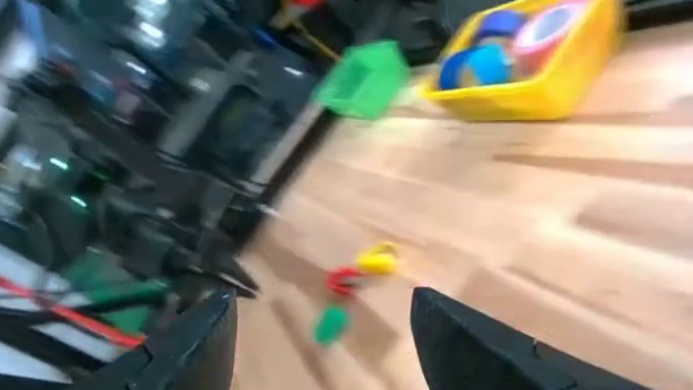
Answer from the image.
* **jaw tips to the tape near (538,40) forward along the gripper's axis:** 29.5 centimetres
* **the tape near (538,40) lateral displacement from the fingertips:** Right: 19.8 centimetres
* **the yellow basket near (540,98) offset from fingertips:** Right: 19.0 centimetres, up: 3.6 centimetres, forward: 25.9 centimetres
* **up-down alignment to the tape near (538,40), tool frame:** Up: 8.1 centimetres
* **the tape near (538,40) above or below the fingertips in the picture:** Above
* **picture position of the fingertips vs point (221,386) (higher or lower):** Higher
